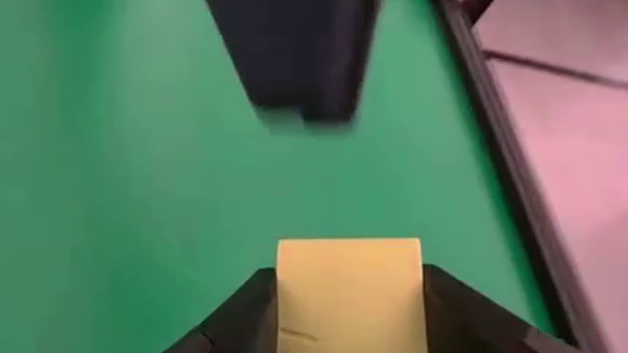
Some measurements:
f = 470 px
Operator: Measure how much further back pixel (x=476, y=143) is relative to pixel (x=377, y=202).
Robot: approx. 3.2 inches
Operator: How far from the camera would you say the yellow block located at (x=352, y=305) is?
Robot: approx. 4.8 inches
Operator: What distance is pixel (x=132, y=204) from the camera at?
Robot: approx. 10.9 inches
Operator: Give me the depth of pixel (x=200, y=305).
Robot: approx. 10.3 inches
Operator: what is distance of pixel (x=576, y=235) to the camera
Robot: approx. 66.9 inches
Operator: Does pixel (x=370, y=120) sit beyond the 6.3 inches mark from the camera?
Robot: yep
